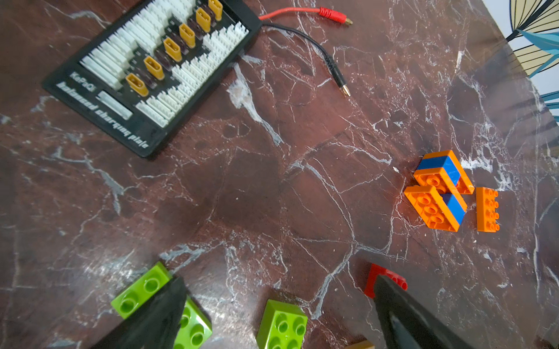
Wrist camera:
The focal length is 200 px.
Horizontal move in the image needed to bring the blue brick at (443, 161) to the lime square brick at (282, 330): left.
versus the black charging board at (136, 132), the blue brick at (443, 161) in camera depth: farther
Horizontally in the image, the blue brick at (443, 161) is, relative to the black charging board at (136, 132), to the right.
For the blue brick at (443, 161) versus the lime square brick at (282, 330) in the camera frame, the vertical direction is up.
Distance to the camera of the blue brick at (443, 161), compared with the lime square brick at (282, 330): farther.
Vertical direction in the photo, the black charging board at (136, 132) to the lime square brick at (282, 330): down.
